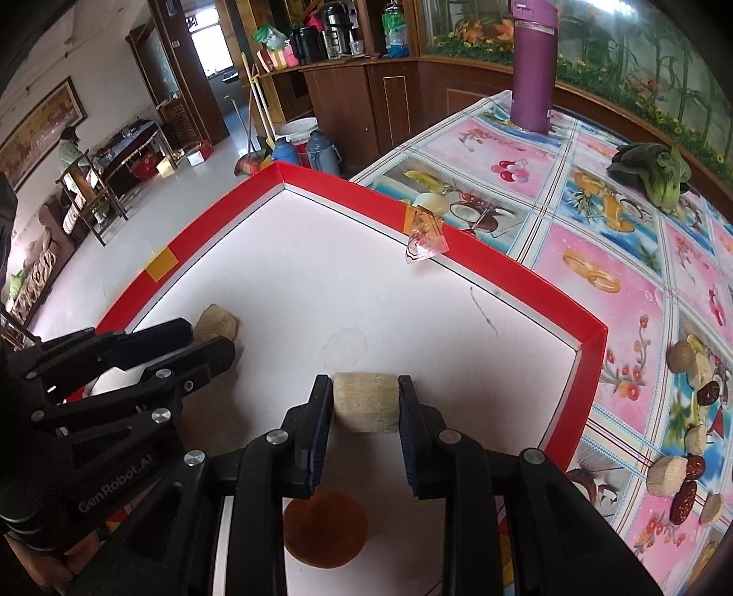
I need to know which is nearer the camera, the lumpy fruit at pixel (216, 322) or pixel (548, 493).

pixel (548, 493)

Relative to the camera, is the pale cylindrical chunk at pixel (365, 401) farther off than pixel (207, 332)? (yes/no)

no

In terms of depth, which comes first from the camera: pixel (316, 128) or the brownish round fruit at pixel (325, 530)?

the brownish round fruit at pixel (325, 530)

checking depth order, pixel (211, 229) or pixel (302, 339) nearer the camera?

pixel (302, 339)

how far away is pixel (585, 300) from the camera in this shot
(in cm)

14.6 cm

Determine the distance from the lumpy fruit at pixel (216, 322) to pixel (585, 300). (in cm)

23.0 cm

